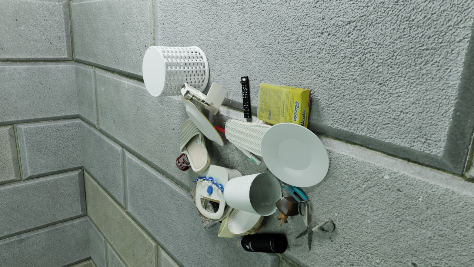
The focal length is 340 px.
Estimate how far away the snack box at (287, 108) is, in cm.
100.1
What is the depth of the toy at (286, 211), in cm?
104.5
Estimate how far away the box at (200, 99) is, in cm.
118.6
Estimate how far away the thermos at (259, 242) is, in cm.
116.9
